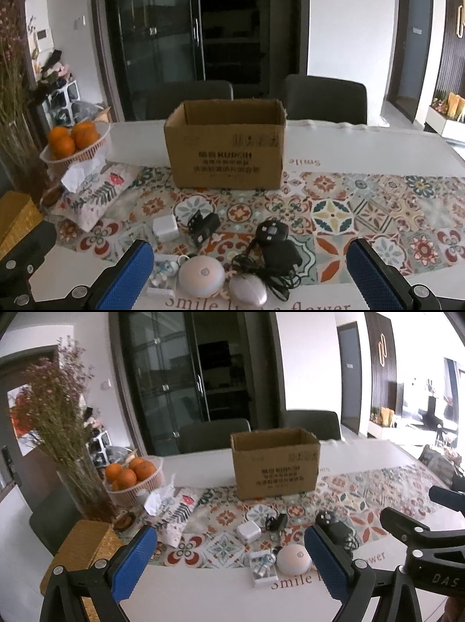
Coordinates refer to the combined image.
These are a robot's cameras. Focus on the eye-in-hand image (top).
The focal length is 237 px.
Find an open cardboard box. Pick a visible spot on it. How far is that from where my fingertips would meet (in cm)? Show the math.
Where the fingertips would meet: pixel (250, 239), depth ≈ 12.9 cm
Open cardboard box: pixel (225, 152), depth ≈ 45.1 cm
Forward = object depth − fingertip depth = 45.1 − 12.9 = 32.2 cm
Right of the fingertips ≈ -4.7 cm
Down from the fingertips ≈ -7.9 cm
Distance = √(forward² + right² + down²) = √(32.2² + (-4.7)² + (-7.9)²) = 33.5 cm
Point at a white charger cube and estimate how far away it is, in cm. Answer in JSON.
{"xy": [165, 227], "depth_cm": 39.3}
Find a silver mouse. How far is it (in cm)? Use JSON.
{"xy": [248, 290], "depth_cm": 30.1}
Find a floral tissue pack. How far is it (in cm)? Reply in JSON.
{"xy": [100, 194], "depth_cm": 43.5}
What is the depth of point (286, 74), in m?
1.682
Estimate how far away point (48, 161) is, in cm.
49.9
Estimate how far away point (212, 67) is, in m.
1.794
